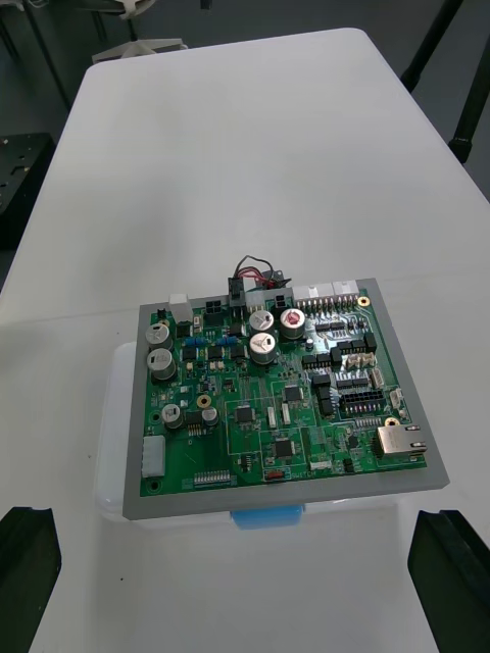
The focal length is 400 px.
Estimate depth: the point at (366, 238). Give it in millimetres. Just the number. 553
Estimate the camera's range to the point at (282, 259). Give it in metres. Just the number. 0.543
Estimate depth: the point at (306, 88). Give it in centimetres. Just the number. 84.2
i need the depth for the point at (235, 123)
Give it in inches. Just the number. 30.7
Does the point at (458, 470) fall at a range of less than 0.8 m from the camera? Yes.
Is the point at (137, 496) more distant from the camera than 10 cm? Yes.
